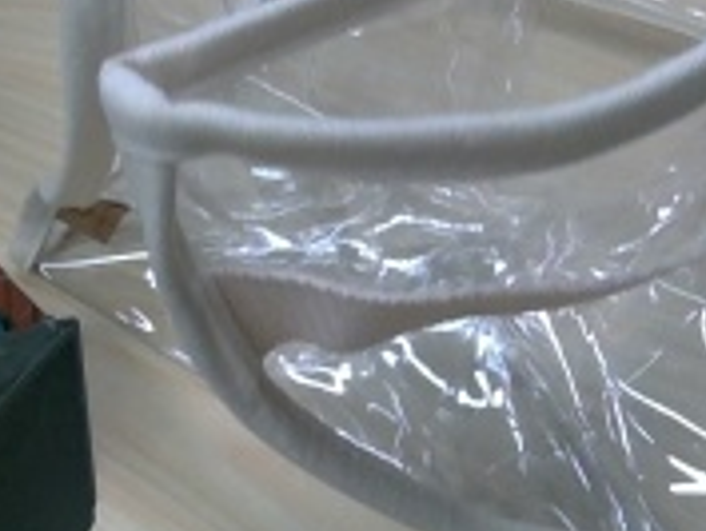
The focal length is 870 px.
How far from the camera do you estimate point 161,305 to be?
0.284 meters

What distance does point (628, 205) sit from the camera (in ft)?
0.907

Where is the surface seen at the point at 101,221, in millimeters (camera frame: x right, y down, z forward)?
(-80, -14, 278)

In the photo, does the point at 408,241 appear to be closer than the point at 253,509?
No

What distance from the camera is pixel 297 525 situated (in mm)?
240

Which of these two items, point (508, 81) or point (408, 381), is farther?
point (508, 81)

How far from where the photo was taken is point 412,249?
0.941 feet

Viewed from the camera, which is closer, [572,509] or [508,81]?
[572,509]

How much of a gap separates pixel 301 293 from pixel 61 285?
180 mm

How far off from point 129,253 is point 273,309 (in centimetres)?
16.6

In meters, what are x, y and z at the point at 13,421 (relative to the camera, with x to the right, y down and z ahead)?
(-0.030, 0.014, 0.076)

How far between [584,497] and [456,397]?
4.5cm

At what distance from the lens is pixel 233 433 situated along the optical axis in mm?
257

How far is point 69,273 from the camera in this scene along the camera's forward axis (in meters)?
0.295

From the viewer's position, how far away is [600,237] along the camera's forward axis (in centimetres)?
27.3

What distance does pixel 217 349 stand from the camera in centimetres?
14.4

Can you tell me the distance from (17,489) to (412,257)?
0.215 metres
